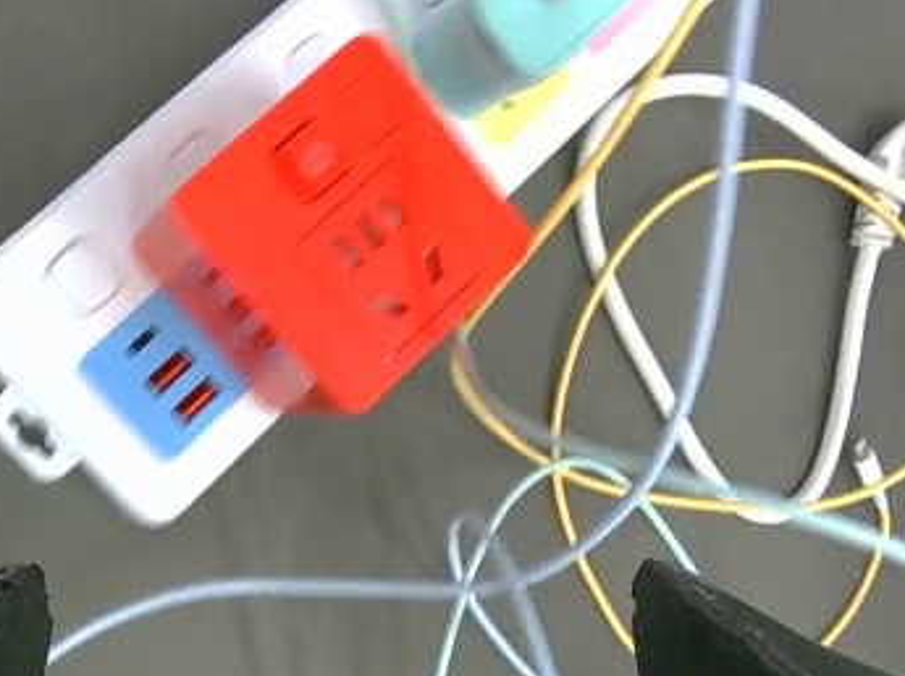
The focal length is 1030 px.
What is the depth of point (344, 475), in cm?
30.5
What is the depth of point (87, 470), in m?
0.28
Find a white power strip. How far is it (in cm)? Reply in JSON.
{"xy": [64, 284], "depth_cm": 24.9}
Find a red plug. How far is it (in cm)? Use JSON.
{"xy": [344, 231], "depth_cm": 20.9}
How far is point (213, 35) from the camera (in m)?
0.29
